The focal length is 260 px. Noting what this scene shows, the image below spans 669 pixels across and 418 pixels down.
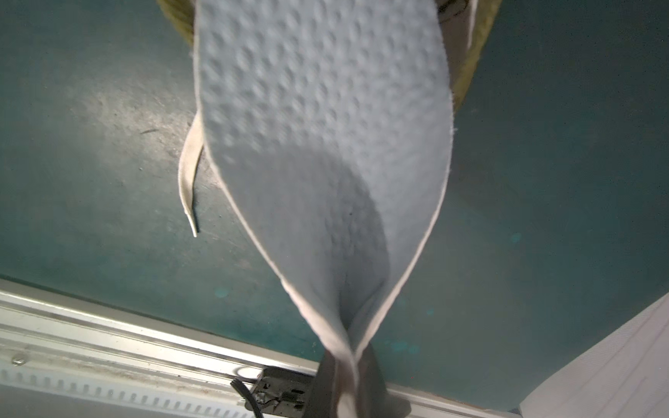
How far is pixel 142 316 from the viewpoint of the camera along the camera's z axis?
0.779 ft

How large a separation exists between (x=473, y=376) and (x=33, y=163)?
0.466 metres

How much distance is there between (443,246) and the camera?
225 millimetres

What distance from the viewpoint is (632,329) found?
0.314 m

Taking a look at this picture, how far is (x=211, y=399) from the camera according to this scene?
29.8cm

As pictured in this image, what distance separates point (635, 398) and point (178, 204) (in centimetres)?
53.2

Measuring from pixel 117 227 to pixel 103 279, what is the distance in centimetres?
5.4

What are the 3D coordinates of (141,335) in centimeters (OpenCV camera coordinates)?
(-18.3, 11.2, 24.8)

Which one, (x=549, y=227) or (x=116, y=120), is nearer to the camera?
(x=116, y=120)

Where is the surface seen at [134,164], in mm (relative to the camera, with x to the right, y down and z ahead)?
(-134, -28, 175)

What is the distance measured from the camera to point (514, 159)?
0.638 ft

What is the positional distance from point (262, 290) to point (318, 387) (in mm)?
174

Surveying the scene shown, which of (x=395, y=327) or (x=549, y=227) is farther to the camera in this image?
(x=395, y=327)

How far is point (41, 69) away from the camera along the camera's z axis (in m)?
0.149

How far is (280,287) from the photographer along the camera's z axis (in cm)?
23.3

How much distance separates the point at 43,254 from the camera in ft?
0.666

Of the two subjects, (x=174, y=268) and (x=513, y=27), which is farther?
(x=174, y=268)
